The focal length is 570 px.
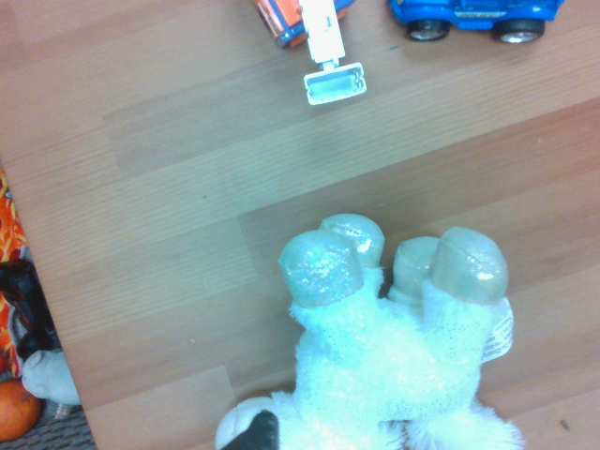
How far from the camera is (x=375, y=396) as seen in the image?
0.291 metres

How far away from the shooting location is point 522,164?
0.353 m

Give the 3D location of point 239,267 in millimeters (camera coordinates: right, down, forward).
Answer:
(-38, 30, 353)

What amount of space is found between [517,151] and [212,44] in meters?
0.201

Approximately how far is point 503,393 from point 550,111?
17.6 centimetres

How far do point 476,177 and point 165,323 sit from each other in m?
0.213

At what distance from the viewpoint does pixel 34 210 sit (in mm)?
356

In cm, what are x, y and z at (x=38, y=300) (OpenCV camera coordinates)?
(-40.5, 12.5, 88.5)

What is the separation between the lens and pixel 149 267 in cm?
35.4

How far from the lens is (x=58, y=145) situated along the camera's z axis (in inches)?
14.04

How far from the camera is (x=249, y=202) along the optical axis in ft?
1.161

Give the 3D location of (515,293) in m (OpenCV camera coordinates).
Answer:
(0.131, 0.046, 0.351)

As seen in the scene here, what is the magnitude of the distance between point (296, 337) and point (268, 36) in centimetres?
18.8

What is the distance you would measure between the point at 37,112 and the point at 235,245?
14.8 cm

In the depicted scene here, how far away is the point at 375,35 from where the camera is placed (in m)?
0.357

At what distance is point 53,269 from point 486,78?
0.293m

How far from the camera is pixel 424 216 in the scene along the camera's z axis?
1.156 ft

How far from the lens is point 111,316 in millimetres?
353
